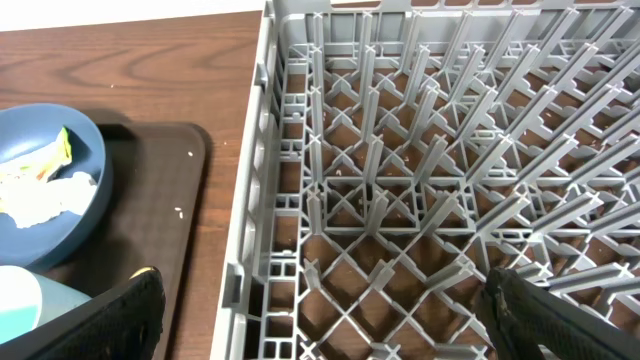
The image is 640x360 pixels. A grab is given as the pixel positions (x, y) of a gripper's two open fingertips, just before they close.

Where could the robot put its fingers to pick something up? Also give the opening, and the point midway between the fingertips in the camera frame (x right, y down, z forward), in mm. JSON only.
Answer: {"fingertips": [[460, 106], [491, 123]], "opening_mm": 33, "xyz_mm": [156, -62, 317]}

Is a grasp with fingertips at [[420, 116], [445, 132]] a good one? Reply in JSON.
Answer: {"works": false, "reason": "finger_hits_object"}

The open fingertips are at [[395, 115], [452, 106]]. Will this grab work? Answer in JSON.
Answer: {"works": true}

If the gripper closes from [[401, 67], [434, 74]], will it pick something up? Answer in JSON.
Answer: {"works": true}

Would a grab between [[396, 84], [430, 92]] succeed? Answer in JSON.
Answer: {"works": false, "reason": "misses"}

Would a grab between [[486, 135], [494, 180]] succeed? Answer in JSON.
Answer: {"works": true}

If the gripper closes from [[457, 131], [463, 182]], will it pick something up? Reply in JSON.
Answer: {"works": false, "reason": "misses"}

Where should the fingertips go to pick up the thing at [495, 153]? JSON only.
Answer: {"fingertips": [[485, 143], [493, 172]]}

